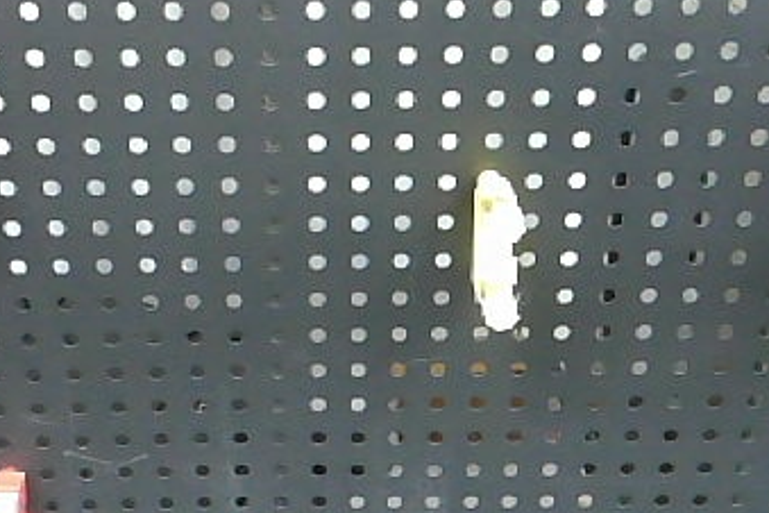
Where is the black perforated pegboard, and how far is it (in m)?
(128, 271), 0.416 m
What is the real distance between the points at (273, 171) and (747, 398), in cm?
21.2
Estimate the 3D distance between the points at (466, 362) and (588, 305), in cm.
5.2
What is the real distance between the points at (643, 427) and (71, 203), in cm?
24.1
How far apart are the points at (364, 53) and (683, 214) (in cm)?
13.3
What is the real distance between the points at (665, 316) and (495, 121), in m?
0.11
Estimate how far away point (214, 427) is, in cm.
45.0
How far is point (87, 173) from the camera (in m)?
0.40
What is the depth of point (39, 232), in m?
0.41
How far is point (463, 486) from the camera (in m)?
0.46
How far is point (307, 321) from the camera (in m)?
0.43
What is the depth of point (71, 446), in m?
0.45
